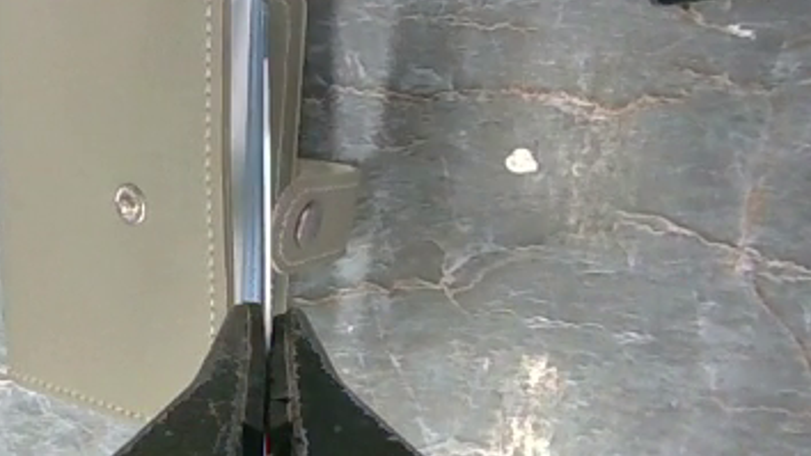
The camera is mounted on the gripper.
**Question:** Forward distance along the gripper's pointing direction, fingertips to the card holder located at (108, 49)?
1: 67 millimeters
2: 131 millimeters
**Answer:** 1: 67 millimeters

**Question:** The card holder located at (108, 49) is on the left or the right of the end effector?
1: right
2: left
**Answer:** 2: left

